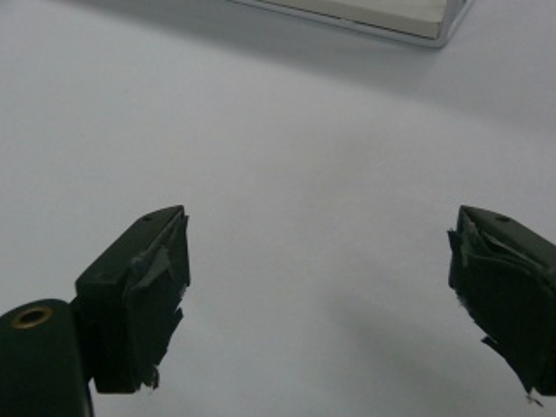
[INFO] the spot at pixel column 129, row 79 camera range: 243 mm
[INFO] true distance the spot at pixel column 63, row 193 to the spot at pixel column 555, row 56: 272 mm
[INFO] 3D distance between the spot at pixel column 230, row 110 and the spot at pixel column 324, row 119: 54 mm
